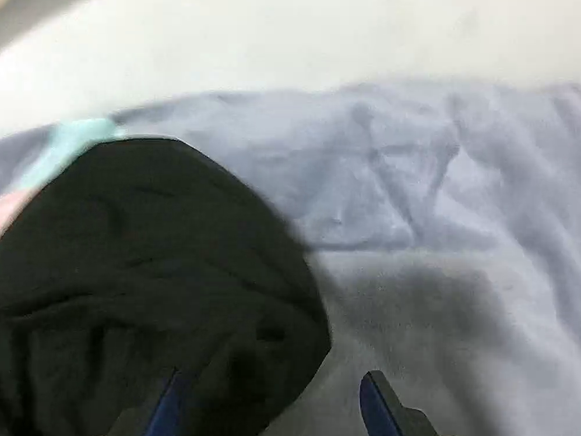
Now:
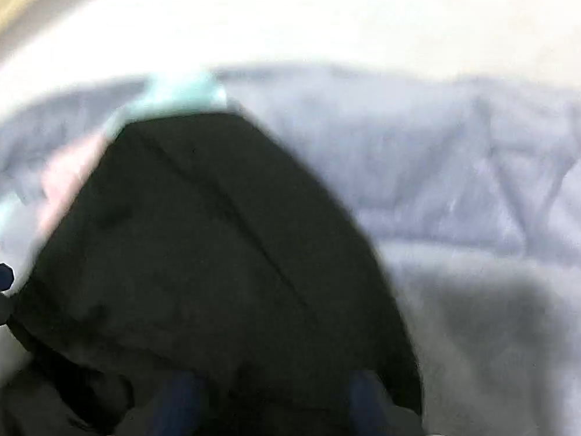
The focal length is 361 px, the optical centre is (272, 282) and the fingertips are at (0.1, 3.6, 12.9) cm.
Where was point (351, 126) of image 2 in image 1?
[239, 152]
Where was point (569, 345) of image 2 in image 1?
[469, 317]
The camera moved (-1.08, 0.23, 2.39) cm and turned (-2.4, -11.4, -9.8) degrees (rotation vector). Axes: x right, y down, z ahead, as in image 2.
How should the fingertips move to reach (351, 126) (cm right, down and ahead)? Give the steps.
In image 1: (239, 152)
Lens distortion: too large to triangulate
Depth by eye ~ 23.3 cm
Right of the camera ~ 5.6 cm
Down from the camera ~ -11.0 cm
Offset = (right, down, depth) - fingertips = (5.6, -11.0, 23.3) - (0.1, 3.6, 12.9) = (5.5, -14.6, 10.4) cm
Between the fingers? no
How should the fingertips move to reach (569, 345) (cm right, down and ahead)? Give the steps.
In image 1: (469, 317)
Lens distortion: too large to triangulate
Depth by eye ~ 14.3 cm
Right of the camera ~ 16.0 cm
Down from the camera ~ 3.4 cm
Offset = (right, down, depth) - fingertips = (16.0, 3.4, 14.3) - (0.1, 3.6, 12.9) = (15.9, -0.2, 1.4) cm
Between the fingers? no
